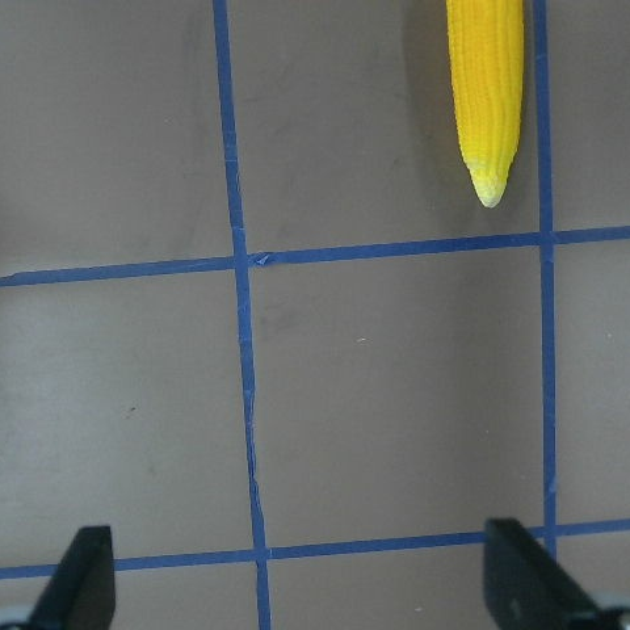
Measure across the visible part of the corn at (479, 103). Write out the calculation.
True size ≈ 4.3 cm
Edge pixels: (454, 103), (520, 103)
Size in the image = 520 - 454 = 66 px
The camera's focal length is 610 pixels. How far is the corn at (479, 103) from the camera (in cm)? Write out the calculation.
Distance from the camera = focal length · true size / size in the image = 610 · 4.3 / 66 = 39.7 cm
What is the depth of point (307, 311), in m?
0.475
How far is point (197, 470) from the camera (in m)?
0.491
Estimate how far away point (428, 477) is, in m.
0.494
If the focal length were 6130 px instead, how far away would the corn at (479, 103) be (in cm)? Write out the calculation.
Distance from the camera = focal length · true size / size in the image = 6130 · 4.3 / 66 = 399.4 cm
